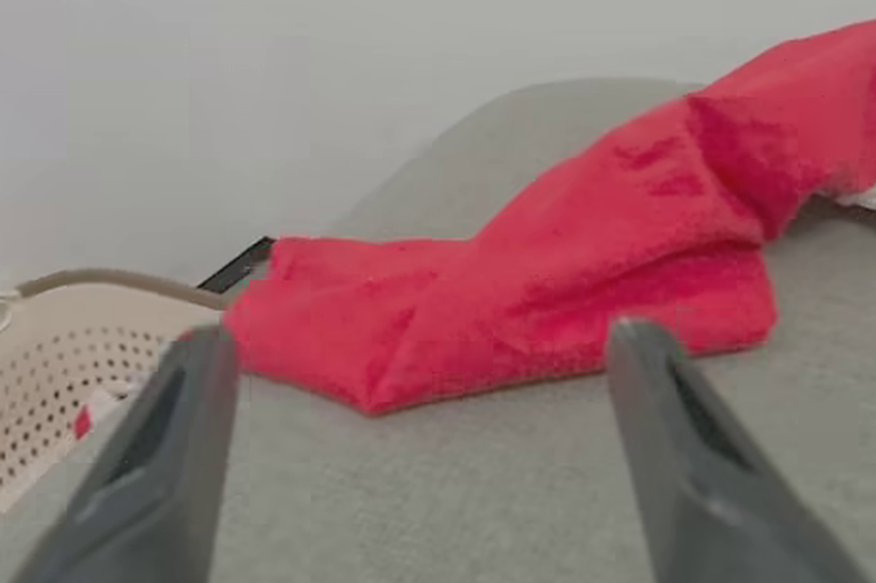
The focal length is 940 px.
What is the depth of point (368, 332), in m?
0.345
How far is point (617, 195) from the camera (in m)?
0.344
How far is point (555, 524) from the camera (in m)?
0.274
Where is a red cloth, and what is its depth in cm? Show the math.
Pixel: (402, 322)
Edges: (654, 108), (747, 346)
Size in pixels = √((747 - 654)² + (346 - 108)²) = 256 px
Actual size ≈ 9.1 cm
Depth = focal length · actual size / size in pixels = 940 · 9.1 / 256 = 33.4 cm
